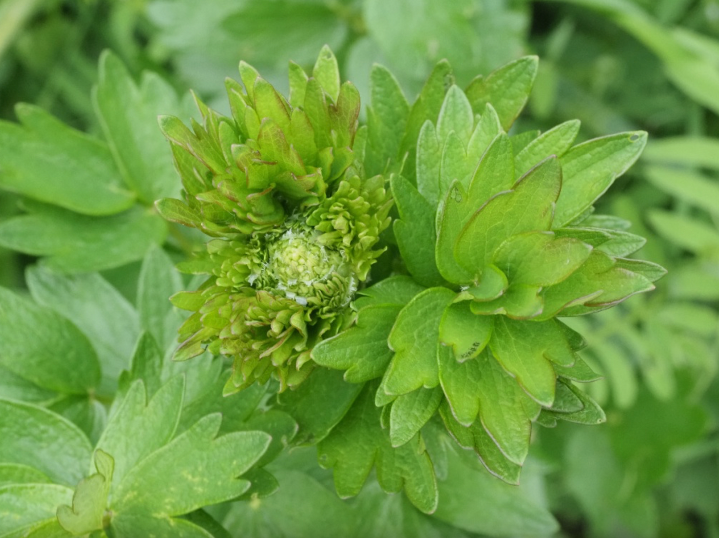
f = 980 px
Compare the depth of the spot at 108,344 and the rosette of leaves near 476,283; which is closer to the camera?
the rosette of leaves near 476,283
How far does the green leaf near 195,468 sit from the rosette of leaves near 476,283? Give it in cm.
about 6.3 cm
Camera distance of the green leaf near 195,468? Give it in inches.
about 7.2 in
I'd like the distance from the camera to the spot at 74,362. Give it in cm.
about 22.0 cm
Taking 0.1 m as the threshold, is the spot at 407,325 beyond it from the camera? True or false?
true
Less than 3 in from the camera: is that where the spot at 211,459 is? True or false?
false
